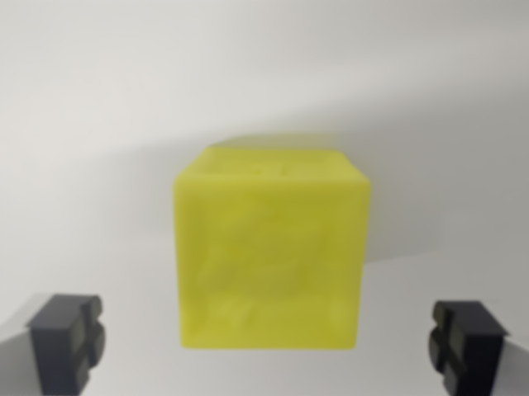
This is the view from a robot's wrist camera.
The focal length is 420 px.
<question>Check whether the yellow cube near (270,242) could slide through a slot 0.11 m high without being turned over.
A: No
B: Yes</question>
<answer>B: Yes</answer>
